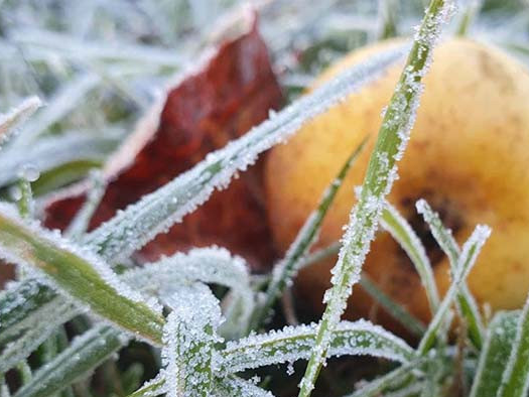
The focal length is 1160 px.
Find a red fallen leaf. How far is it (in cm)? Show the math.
Position in the image: (185, 145)
Edges: (137, 254), (264, 44)
Size in pixels = √((264 − 137)² + (254 − 44)²) = 245 px
Physical size ≈ 5.5 cm
Distance = focal length × physical size ÷ size in pixels = 1160 × 5.5 ÷ 245 = 26.0 cm
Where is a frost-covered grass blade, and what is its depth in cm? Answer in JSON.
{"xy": [526, 350], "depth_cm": 21.2}
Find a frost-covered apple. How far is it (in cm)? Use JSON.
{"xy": [444, 166], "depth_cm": 24.2}
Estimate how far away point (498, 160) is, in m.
0.24
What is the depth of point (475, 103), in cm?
24.2
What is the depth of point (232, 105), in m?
0.27
